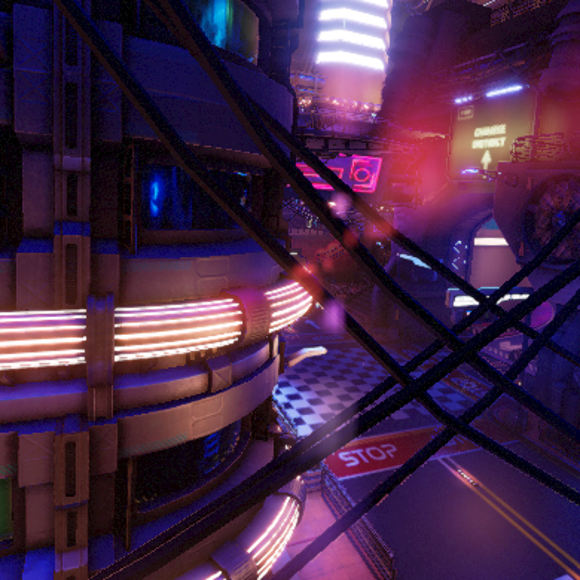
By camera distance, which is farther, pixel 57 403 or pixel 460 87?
pixel 460 87

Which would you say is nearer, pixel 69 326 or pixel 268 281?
pixel 69 326

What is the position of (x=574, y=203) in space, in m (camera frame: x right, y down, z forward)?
(11.62, -3.56, 18.07)

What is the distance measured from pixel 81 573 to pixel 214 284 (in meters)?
4.46

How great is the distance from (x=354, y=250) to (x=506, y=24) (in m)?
38.8

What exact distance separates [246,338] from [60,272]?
2.73 metres

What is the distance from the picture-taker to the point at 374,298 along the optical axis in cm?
4132

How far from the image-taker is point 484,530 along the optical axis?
1691cm

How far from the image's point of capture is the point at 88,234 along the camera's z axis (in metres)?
6.48

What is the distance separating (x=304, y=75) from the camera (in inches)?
2431

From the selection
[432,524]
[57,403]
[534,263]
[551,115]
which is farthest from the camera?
[551,115]

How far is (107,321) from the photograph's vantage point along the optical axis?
21.2ft

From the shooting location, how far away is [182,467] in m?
9.05

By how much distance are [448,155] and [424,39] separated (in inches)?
396

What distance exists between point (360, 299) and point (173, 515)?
135ft

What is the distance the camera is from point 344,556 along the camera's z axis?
50.7 ft

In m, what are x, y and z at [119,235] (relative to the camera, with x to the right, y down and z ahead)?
(-2.50, -0.85, 7.37)

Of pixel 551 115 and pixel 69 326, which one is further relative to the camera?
pixel 551 115

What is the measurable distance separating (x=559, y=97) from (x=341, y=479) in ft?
70.0

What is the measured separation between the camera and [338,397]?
1076 inches

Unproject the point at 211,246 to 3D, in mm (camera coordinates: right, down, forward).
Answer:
(-1264, -766, 8093)

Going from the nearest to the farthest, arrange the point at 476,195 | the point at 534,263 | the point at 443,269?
the point at 443,269 → the point at 534,263 → the point at 476,195

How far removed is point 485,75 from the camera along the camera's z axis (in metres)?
27.4
